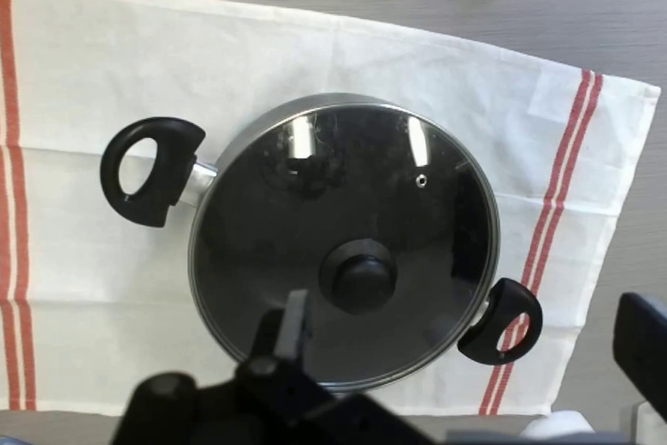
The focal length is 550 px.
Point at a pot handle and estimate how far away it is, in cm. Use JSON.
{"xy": [177, 135], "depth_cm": 38.8}
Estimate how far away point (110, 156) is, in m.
0.374
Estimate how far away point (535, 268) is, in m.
0.593
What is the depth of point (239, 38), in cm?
46.0
